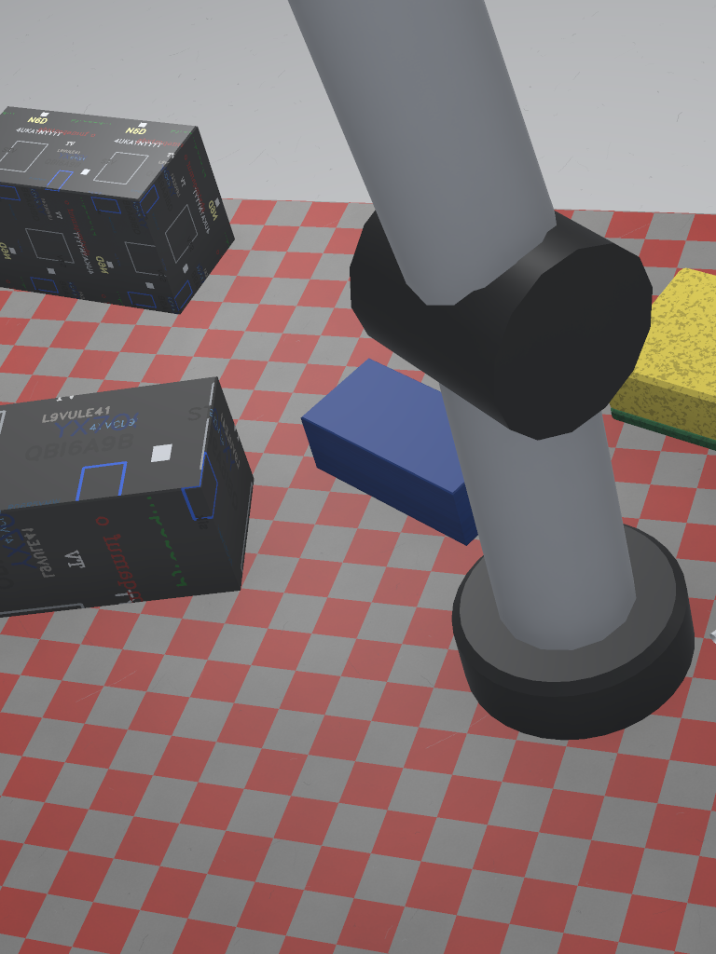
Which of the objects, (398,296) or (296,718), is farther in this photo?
(296,718)

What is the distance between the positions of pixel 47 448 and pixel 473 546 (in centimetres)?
19.1

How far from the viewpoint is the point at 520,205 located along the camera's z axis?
0.676m

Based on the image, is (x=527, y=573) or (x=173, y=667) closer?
(x=527, y=573)

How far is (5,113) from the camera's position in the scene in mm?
1112

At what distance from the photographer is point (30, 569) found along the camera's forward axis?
0.926m

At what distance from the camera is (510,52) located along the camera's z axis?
233.9cm

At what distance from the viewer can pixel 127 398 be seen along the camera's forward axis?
0.936 meters

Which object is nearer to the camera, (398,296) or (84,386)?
(398,296)

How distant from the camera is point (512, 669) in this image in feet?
2.683

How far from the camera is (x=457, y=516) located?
35.68 inches

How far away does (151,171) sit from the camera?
1.043 meters

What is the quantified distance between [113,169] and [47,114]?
2.90 inches

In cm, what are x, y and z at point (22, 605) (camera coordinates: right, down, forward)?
(-15.0, 5.7, 94.3)

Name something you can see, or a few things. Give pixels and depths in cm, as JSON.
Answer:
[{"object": "box", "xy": [107, 209], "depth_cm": 104.3}]

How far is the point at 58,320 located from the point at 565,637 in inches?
15.66

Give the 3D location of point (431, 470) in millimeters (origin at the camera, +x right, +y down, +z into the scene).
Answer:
(32, -3, 909)

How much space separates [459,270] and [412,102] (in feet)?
0.235
